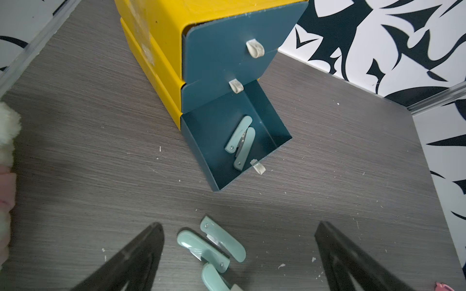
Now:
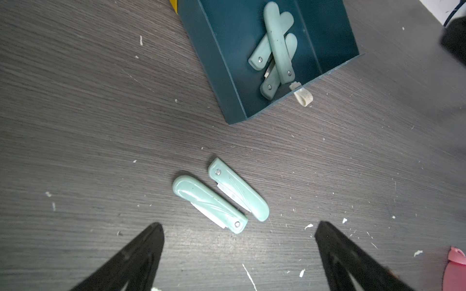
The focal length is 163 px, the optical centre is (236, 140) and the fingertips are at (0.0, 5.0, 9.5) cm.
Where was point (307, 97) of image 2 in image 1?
[261, 168]
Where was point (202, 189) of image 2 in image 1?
[196, 239]
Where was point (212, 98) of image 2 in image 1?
[202, 175]
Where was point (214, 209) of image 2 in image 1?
[205, 254]
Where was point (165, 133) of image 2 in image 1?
[172, 202]
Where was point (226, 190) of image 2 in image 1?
[213, 239]
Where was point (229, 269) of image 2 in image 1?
out of view
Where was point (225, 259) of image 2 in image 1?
out of view
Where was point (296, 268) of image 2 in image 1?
out of view
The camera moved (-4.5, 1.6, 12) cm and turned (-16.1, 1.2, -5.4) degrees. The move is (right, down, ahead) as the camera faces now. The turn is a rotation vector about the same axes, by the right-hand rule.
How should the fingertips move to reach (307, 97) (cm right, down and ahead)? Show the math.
Match in image 1: (261, 168)
Lens distortion: small
Corrected for the turn = (261, 168) rotated by (16.1, -1.2, 5.4) degrees = (257, 124)
Disparity in x = 257 − 307 = -50 px
Pixels from centre = 257 − 236 = 21 px
Depth = (focal length × move right − pixels from centre × move ahead) / disparity = (163 × (-4.5) − 21 × 12) / (-50) = (-733.5 − 252) / (-50) = -985.5 / (-50) = 19.7 cm
Right of the camera ≈ 8.6 cm
Down from the camera ≈ -4.9 cm
From the fingertips = (right, down, depth) − fingertips = (8.6, -4.9, 19.7) − (0.0, 5.0, 9.5) = (8.6, -9.9, 10.2) cm
Would the fingertips close on that exact spot? no
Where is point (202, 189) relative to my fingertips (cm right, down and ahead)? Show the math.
Match in image 1: (196, 239)
Lens distortion: small
Corrected for the turn = (196, 239) rotated by (16.1, -1.2, 5.4) degrees = (191, 181)
Disparity in x = 191 − 202 = -11 px
Pixels from centre = 191 − 236 = -45 px
Depth = (focal length × move right − pixels from centre × move ahead) / disparity = (163 × (-4.5) − (-45) × 12) / (-11) = (-733.5 − (-540)) / (-11) = -193.5 / (-11) = 17.6 cm
Right of the camera ≈ -3.7 cm
Down from the camera ≈ 5.0 cm
From the fingertips = (right, down, depth) − fingertips = (-3.7, 5.0, 17.6) − (0.0, 5.0, 9.5) = (-3.7, 0.0, 8.1) cm
Would the fingertips close on that exact spot? no
